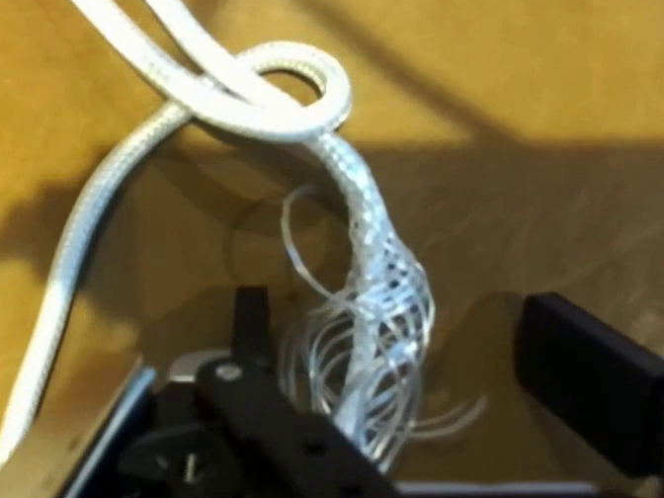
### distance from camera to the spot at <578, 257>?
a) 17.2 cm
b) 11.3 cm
a

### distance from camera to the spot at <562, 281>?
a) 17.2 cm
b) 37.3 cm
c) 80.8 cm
a

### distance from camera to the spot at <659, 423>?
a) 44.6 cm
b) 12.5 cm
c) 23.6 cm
b

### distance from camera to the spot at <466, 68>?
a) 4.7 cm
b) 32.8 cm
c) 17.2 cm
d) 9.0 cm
c

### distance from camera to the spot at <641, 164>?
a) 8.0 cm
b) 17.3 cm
b

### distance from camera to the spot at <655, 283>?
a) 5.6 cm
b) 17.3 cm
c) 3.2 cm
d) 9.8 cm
b

